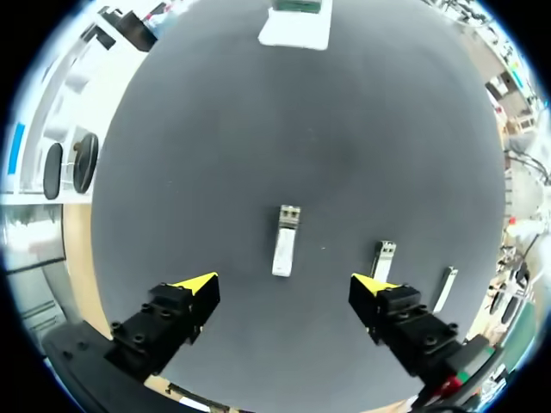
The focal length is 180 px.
In this picture, how far from the camera is point (176, 240)? (in centimeters) Format: JSON

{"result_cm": 14.9}

If you stretched a string from point (190, 199) straight to point (430, 192), how long would it be? (in centimeters) Format: JSON

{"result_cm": 23.1}

How far into the scene is point (190, 199), counting from the camera? (in centimeters) Format: JSON

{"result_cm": 14.8}

Please report the distance between the lens and point (430, 192). (in centimeters) Format: JSON

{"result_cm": 13.7}

Does the gap between the lens and point (306, 277) exceed 30 cm? Format: JSON

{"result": false}

Next, the distance between point (237, 254) and point (306, 277). (in centimeters) Format: JSON

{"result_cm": 6.2}

